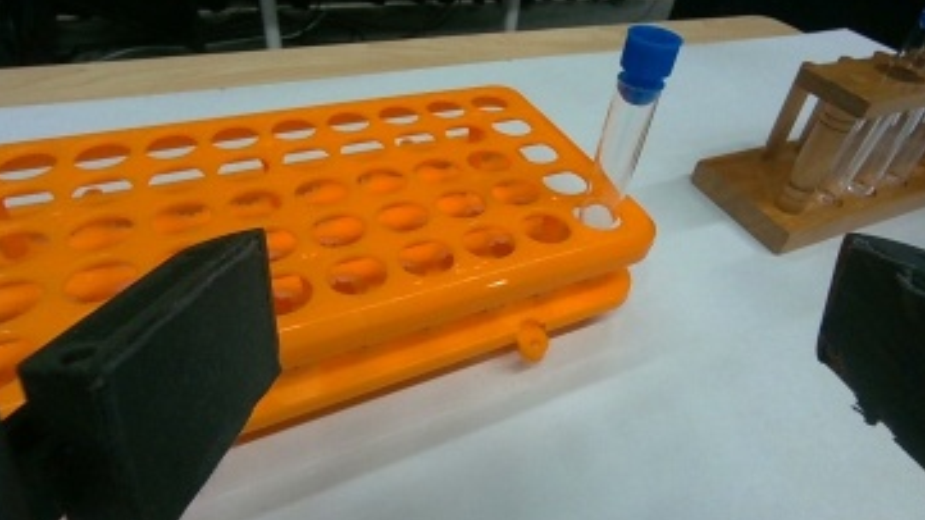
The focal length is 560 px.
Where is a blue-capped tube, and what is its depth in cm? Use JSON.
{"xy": [652, 47], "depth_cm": 15.9}
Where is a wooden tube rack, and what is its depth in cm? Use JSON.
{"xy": [759, 183], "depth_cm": 30.0}
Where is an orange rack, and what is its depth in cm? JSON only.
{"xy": [408, 193], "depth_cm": 20.4}
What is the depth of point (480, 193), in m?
0.209
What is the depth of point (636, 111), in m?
0.174
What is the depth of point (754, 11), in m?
1.281
